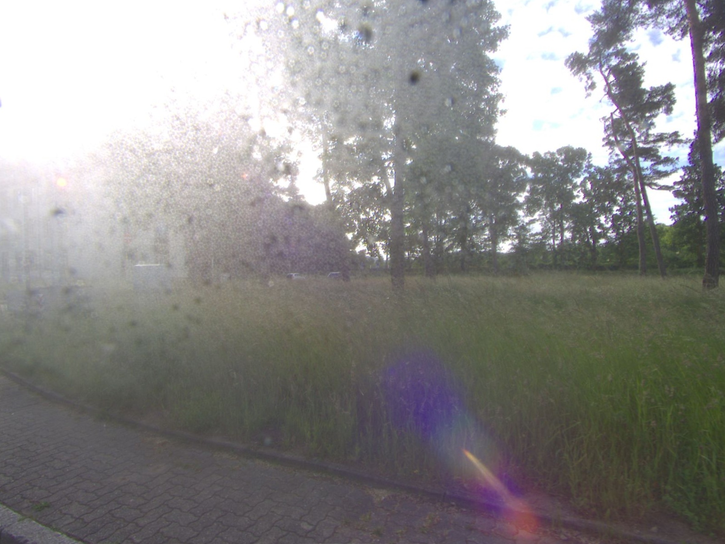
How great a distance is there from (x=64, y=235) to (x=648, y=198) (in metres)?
56.1

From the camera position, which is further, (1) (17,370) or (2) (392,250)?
(2) (392,250)

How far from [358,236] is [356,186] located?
2186 millimetres

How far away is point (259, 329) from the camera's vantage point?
183 inches

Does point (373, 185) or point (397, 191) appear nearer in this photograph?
point (397, 191)

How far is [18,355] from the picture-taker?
6251 mm

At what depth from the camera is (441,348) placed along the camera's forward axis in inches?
161

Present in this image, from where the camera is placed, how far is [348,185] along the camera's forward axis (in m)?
21.3

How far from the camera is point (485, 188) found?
59.6ft

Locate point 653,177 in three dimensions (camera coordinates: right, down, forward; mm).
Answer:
(29272, -9152, 47362)

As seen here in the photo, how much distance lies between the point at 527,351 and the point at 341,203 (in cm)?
1588

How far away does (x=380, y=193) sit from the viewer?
61.7 ft

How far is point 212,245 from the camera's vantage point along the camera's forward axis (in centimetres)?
2594

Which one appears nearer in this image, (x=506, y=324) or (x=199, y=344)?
(x=506, y=324)

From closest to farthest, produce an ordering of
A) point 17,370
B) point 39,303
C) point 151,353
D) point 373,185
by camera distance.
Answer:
point 151,353 < point 17,370 < point 39,303 < point 373,185

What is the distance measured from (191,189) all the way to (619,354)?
15.2 metres

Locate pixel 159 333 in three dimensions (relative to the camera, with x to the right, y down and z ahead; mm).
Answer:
(-2380, 696, 5102)

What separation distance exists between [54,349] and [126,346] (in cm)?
140

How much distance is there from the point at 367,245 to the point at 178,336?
17.2 m

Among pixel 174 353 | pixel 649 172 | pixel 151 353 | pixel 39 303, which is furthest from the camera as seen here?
pixel 649 172

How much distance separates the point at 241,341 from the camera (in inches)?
174

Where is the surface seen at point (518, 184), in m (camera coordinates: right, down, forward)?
(15.23, -8.24, 45.12)

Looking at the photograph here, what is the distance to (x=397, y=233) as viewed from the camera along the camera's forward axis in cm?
1902
